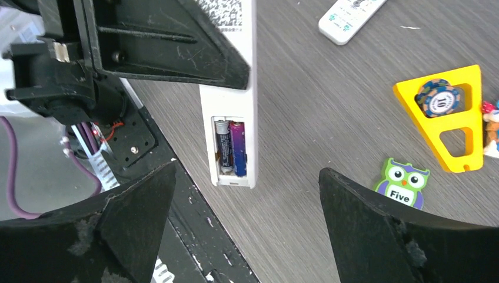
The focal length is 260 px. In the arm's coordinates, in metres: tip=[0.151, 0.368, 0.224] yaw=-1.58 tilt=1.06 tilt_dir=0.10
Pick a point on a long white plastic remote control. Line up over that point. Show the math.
Long white plastic remote control: at (351, 13)
Spot straight below the gripper: (258, 174)
Error right in the image ≈ 0.103 m
Error up in the image ≈ 0.221 m
Image right, in the arm's axes = (cos(yaw), sin(yaw)) = (cos(-1.58), sin(-1.58)) = (-0.009, -1.000)
Image up, in the arm's axes = (-sin(yaw), cos(yaw)) = (1.000, -0.009)
Move = error right × image right + error up × image up = 0.103 × (-0.009, -1.000) + 0.221 × (1.000, -0.009) = (0.220, -0.105) m
New position = tip + move = (0.151, 0.368) + (0.220, -0.105) = (0.371, 0.263) m
Distance to move = √(0.220² + (-0.105)²) = 0.244 m
Lined up to begin with (within 0.02 m)? 0.244 ≥ 0.02, so no
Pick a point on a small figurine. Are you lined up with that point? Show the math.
Small figurine: at (402, 183)
Spot straight below the gripper: (258, 174)
Error right in the image ≈ 0.150 m
Error up in the image ≈ -0.005 m
Image right, in the arm's axes = (cos(yaw), sin(yaw)) = (cos(-1.58), sin(-1.58)) = (-0.009, -1.000)
Image up, in the arm's axes = (-sin(yaw), cos(yaw)) = (1.000, -0.009)
Move = error right × image right + error up × image up = 0.150 × (-0.009, -1.000) + (-0.005) × (1.000, -0.009) = (-0.006, -0.150) m
New position = tip + move = (0.151, 0.368) + (-0.006, -0.150) = (0.145, 0.218) m
Distance to move = √((-0.006)² + (-0.150)²) = 0.150 m
Lined up (within 0.02 m)? 0.150 ≥ 0.02, so no
